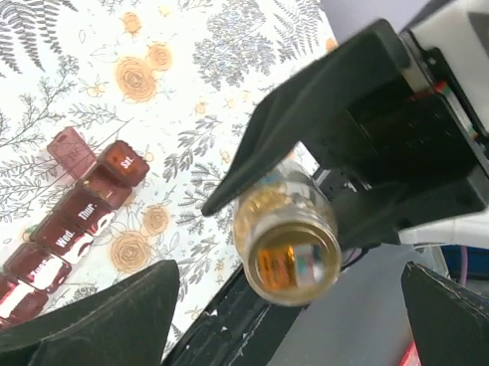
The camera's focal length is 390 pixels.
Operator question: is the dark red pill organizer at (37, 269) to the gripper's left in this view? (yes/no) yes
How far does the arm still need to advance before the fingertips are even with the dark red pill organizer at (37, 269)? Close to 8.1 cm.
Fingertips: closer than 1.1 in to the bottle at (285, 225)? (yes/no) yes
